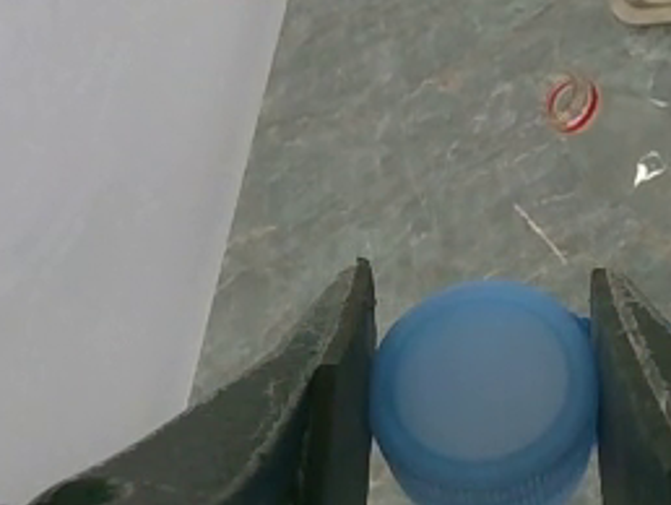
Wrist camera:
From the viewpoint of this photo, the spot at pixel (414, 48) is 83.0cm away.
The real-world distance between the spot at pixel (159, 100) and the spot at pixel (557, 462) is approximately 91.4cm.
When the spot at pixel (159, 100) and the spot at pixel (544, 225) are compared by camera distance, the farther is the spot at pixel (159, 100).
The nearer to the camera, of the spot at pixel (126, 253) and the spot at pixel (557, 462), is the spot at pixel (557, 462).
The estimated distance from the spot at pixel (126, 253) to the spot at pixel (544, 225) is 45.2cm.
The range from the camera to the spot at pixel (178, 446) is 9.1cm.
The distance from the camera to the spot at pixel (271, 248) is 90.4cm.
